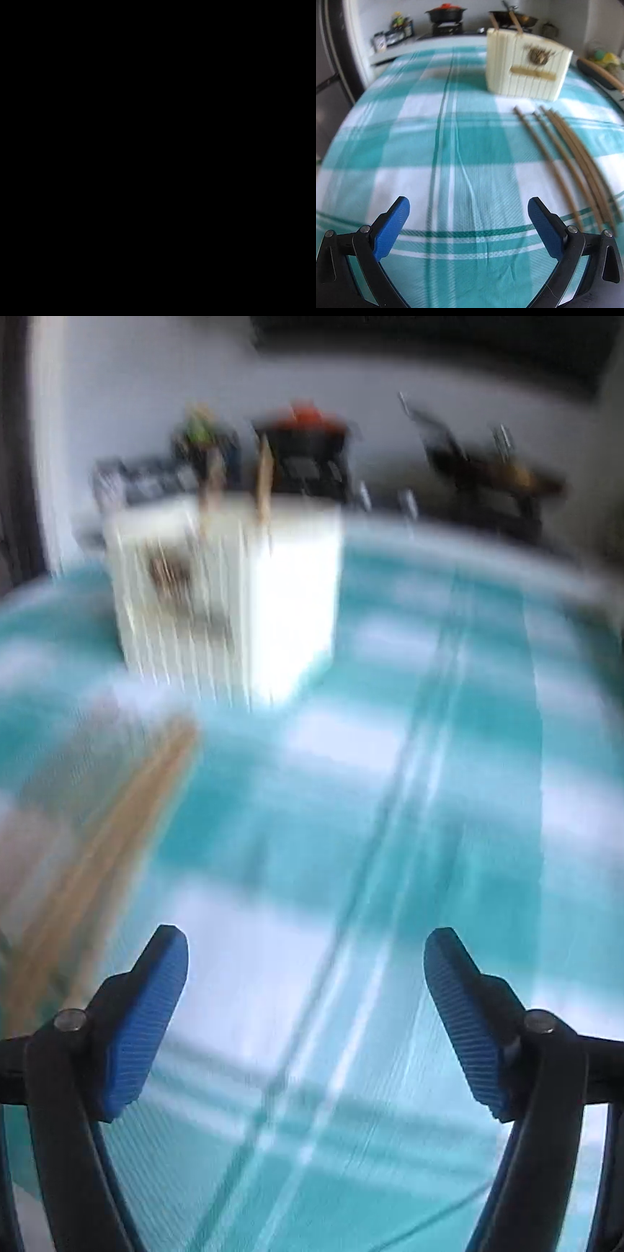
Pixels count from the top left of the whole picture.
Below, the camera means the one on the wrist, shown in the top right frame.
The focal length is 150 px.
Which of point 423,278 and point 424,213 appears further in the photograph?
point 424,213

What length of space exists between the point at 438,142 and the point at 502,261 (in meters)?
0.162

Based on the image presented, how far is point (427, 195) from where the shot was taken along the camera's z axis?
0.488ft

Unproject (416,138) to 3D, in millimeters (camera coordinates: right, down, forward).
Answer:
(-76, -22, 198)

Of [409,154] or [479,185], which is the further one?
[409,154]

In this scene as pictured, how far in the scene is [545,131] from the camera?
21.0 centimetres

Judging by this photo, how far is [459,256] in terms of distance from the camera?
0.111 m

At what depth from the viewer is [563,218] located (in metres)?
0.128

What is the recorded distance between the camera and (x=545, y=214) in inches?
3.17

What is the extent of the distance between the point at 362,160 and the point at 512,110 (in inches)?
10.16

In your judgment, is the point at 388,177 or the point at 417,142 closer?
the point at 388,177

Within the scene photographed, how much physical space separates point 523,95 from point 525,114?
57 mm

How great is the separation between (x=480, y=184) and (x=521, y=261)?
0.095 metres

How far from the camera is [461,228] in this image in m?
0.128

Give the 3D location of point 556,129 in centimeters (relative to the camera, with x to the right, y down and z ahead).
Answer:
(14.6, -4.3, 21.4)

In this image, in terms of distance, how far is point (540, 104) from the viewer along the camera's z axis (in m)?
0.258

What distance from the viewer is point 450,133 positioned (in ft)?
0.671

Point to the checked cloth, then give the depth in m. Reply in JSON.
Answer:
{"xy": [421, 146], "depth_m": 0.189}
